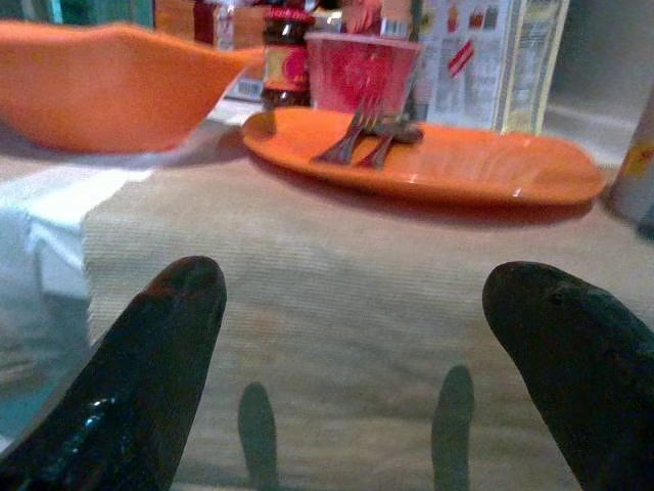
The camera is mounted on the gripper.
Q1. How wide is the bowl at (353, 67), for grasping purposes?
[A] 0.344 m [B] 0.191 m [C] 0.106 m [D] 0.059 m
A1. [D] 0.059 m

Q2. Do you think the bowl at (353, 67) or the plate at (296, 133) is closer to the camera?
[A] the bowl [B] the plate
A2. [B] the plate

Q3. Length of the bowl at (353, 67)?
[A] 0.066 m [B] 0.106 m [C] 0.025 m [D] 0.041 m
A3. [B] 0.106 m

